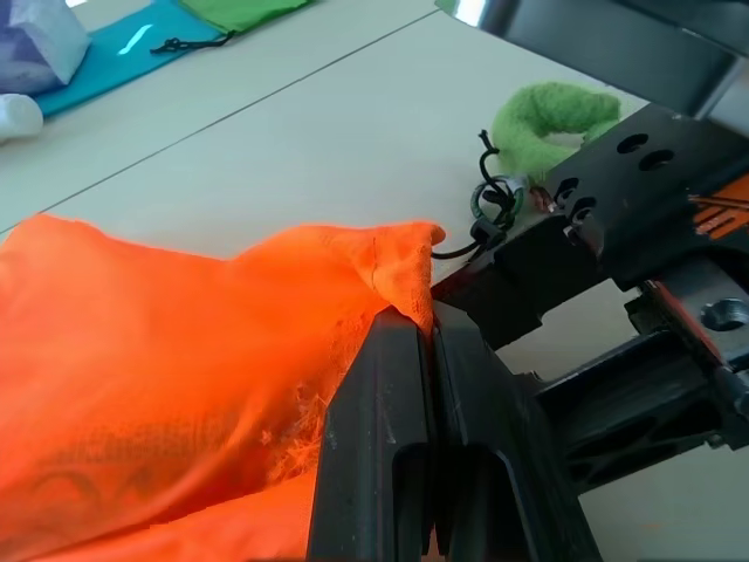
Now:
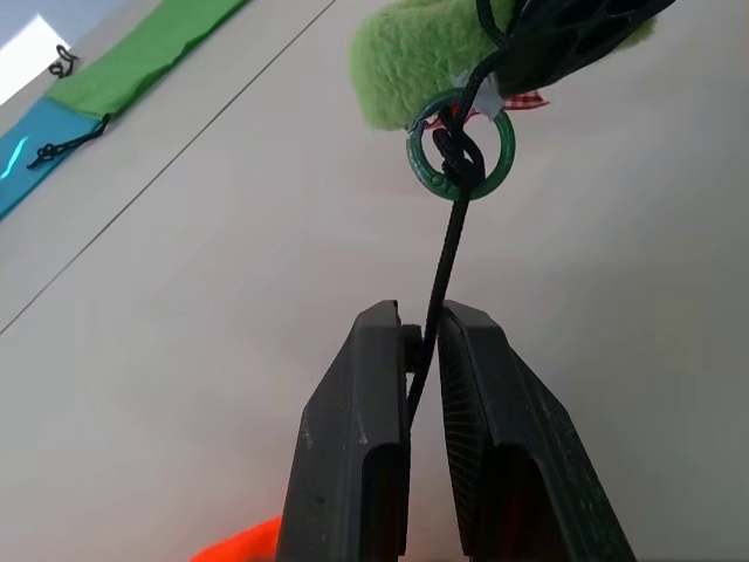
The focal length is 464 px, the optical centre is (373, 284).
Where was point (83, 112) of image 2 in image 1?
[209, 22]
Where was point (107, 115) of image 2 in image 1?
[232, 31]
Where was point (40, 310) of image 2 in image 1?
[158, 163]
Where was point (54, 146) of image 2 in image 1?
[179, 42]
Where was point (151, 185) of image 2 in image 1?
[267, 99]
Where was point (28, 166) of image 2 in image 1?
[151, 51]
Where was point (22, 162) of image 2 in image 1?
[145, 45]
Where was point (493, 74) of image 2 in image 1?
moved
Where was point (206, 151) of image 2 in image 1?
[319, 88]
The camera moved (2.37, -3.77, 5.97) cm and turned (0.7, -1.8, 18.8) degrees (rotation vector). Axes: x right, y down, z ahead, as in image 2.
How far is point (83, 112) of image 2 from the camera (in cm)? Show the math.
In image 1: (209, 22)
Lens distortion: small
With the camera's turn undone = (209, 22) rotated by (-0.7, 1.8, -18.8) degrees = (153, 96)
Parallax in x = 153 - 83 = 70 px
Pixels from centre = 153 - 373 = -220 px
Depth = (focal length * move right - pixels from centre * move ahead) / parallax = (464 * 2.37 - (-220) * 5.97) / 70 = (1099.68 - (-1313.4)) / 70 = 2413.08 / 70 = 34.5 cm
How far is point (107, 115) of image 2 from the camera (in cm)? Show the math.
In image 1: (232, 31)
Lens distortion: small
With the camera's turn undone = (232, 31) rotated by (-0.7, 1.8, -18.8) degrees = (177, 96)
Parallax in x = 177 - 107 = 70 px
Pixels from centre = 177 - 373 = -196 px
Depth = (focal length * move right - pixels from centre * move ahead) / parallax = (464 * 2.37 - (-196) * 5.97) / 70 = (1099.68 - (-1170.12)) / 70 = 2269.8 / 70 = 32.4 cm
